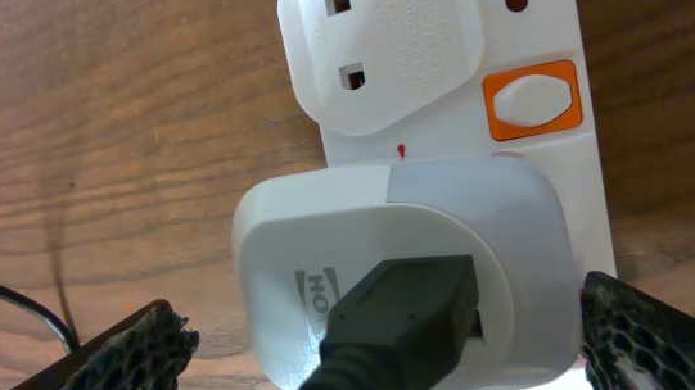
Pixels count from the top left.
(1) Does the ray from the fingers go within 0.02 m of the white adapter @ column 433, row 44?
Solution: No.
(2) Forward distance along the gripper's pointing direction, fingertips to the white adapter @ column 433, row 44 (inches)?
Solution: ~1.0 in.
